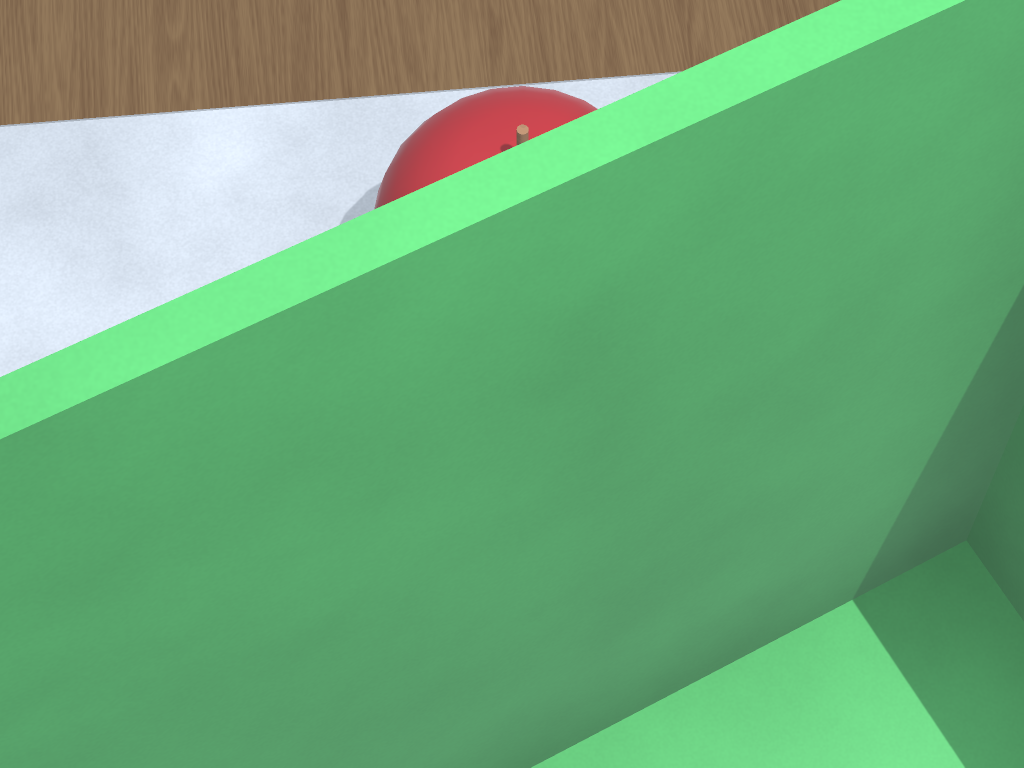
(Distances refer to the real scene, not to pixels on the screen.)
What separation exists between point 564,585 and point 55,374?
0.15 meters

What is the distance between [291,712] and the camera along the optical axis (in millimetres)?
392

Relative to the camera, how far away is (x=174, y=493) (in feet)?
1.01

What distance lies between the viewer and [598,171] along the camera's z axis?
29.6 centimetres

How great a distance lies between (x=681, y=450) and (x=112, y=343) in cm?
13.0

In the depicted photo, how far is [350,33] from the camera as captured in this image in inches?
56.48

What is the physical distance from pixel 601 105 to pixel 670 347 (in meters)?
0.23

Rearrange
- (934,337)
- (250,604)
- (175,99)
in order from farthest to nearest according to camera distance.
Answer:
1. (175,99)
2. (934,337)
3. (250,604)

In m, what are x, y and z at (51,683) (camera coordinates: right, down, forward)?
(-0.067, 0.043, 0.336)

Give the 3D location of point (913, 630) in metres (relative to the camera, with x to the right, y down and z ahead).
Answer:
(0.087, 0.053, 0.499)

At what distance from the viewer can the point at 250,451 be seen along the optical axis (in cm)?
30.9

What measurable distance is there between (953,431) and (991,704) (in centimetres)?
7.5

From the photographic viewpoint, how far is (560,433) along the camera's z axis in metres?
0.35

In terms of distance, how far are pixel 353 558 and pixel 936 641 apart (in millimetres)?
187

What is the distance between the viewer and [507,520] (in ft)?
1.22

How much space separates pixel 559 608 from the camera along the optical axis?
41.6cm

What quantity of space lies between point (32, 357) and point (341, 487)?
22.0cm

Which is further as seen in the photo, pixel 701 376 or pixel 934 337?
pixel 934 337

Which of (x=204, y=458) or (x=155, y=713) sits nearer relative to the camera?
(x=204, y=458)

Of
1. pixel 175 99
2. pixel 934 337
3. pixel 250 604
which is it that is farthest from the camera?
pixel 175 99

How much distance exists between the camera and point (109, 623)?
12.98 inches

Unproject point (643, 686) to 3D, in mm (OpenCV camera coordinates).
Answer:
(27, 62, 478)
